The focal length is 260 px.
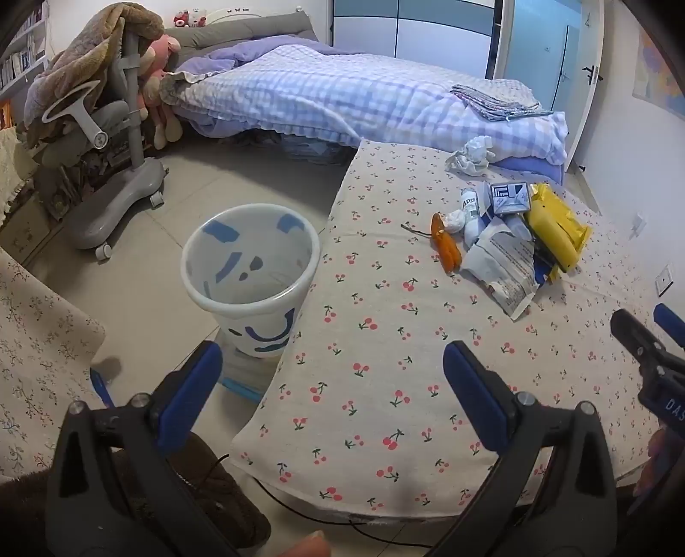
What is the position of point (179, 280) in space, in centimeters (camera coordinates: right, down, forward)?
(-43.5, 3.2, 66.0)

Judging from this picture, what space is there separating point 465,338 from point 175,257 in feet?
2.605

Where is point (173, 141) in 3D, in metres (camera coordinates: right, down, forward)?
(-0.920, -0.743, 1.191)

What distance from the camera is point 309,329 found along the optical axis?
24.5 cm

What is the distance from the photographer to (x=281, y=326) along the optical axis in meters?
0.335

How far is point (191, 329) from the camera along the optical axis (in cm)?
56.7

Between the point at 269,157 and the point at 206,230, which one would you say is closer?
the point at 206,230

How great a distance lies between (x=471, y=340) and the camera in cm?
22.4

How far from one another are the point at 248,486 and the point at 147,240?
2.701 feet

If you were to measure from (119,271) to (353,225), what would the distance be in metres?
0.819

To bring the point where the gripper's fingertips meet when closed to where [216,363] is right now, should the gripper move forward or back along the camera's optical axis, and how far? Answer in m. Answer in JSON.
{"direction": "back", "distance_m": 0.038}

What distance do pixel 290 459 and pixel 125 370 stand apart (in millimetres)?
585

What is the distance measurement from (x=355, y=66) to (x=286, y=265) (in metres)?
0.827

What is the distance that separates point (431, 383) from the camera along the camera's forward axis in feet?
0.655

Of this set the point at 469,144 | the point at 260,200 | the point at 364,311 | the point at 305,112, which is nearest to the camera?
the point at 364,311

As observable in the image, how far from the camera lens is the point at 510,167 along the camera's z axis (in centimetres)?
45.8

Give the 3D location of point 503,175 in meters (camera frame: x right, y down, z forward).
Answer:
(0.360, -0.198, 0.444)

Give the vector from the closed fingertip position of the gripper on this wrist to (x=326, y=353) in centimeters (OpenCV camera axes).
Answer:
(-0.5, 4.0, 9.7)

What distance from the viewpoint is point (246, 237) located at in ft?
1.343

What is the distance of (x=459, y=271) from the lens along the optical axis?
281 mm

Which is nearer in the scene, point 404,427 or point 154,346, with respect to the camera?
point 404,427

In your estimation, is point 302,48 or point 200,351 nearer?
point 200,351

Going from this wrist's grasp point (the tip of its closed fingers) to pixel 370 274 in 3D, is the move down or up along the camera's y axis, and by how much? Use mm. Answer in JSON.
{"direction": "up", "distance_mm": 29}

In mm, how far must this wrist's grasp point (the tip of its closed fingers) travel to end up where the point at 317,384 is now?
100

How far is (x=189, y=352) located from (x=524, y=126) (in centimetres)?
88.6

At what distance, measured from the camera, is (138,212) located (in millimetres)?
876

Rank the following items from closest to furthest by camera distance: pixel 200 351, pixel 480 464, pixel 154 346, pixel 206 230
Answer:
pixel 200 351 → pixel 480 464 → pixel 206 230 → pixel 154 346
